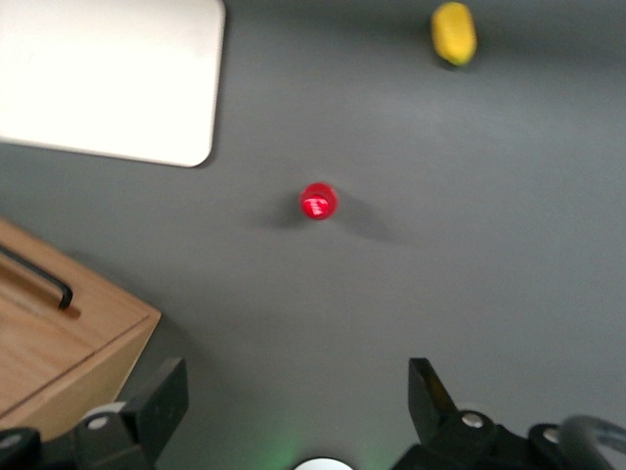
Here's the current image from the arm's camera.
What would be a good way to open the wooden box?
Hook its handle and pull gently.
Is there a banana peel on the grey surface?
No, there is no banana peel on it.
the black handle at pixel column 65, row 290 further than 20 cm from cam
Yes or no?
Yes.
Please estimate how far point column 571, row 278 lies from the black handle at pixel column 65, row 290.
79.9 cm.
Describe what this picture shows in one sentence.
A gripper's black jaws reach over a grey surface holding a small red round object, a yellow object, a pale flat panel with rounded corners and a wooden box with a black handle.
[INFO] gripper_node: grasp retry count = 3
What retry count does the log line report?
The log line reports a grasp retry count of 3.
